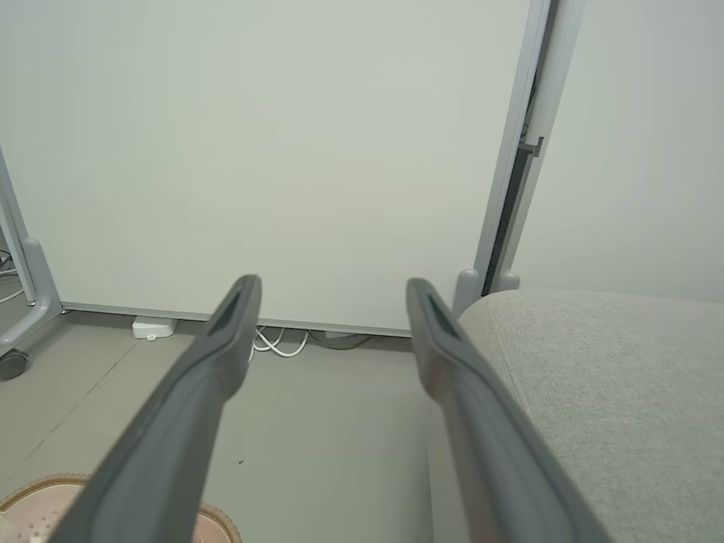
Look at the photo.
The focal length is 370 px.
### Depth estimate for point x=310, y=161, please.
around 65.5 centimeters

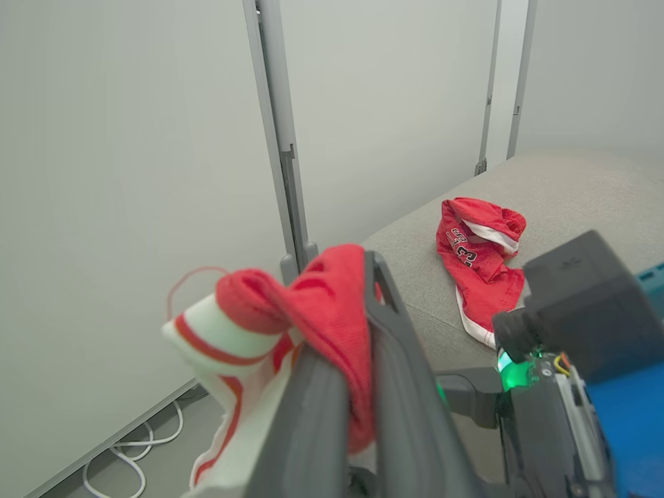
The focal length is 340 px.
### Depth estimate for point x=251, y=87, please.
around 65.2 centimeters

